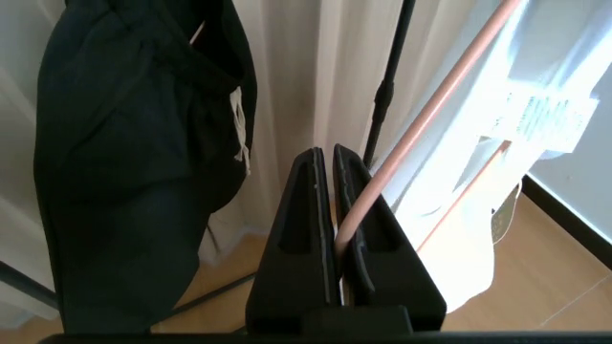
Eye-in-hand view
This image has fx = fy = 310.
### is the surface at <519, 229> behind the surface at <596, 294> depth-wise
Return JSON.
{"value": true}

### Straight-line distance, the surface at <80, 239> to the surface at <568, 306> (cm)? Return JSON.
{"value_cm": 139.1}

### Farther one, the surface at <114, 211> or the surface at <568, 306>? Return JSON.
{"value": "surface at <568, 306>"}

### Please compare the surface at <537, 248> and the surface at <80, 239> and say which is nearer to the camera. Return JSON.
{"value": "surface at <80, 239>"}

